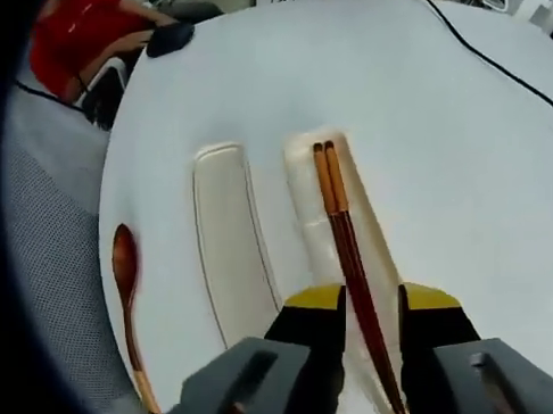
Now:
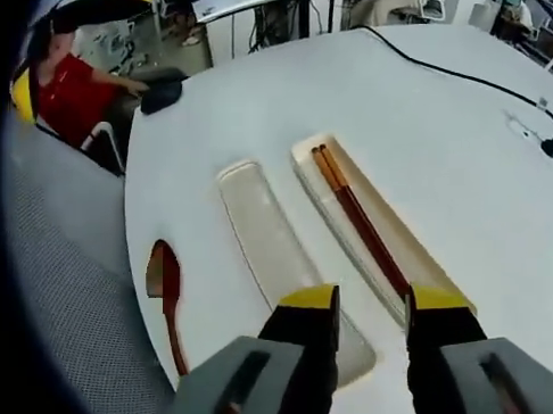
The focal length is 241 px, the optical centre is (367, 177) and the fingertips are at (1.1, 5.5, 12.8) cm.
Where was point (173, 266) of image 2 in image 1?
[131, 260]
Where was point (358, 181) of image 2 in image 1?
[360, 202]
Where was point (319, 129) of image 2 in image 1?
[328, 119]
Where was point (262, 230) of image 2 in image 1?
[229, 239]
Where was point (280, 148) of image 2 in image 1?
[277, 134]
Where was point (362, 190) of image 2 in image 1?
[361, 215]
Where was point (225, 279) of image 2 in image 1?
[181, 288]
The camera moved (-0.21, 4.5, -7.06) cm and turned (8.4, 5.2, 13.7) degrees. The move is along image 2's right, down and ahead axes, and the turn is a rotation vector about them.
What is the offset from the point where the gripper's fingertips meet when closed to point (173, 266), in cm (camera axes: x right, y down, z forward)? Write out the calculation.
Match in image 1: (131, 260)
Lens distortion: too large to triangulate
Estimated depth ≈ 15.9 cm
Right of the camera ≈ -18.2 cm
Down from the camera ≈ 8.4 cm
From the fingertips = (right, down, depth) − fingertips = (-18.2, 8.4, 15.9) − (1.1, 5.5, 12.8) = (-19.3, 2.9, 3.1) cm
Between the fingers? no
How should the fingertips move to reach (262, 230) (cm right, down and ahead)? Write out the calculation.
Match in image 1: (229, 239)
Lens distortion: too large to triangulate
Estimated depth ≈ 20.8 cm
Right of the camera ≈ -9.9 cm
Down from the camera ≈ 5.0 cm
From the fingertips = (right, down, depth) − fingertips = (-9.9, 5.0, 20.8) − (1.1, 5.5, 12.8) = (-11.0, -0.5, 8.0) cm
Between the fingers? no
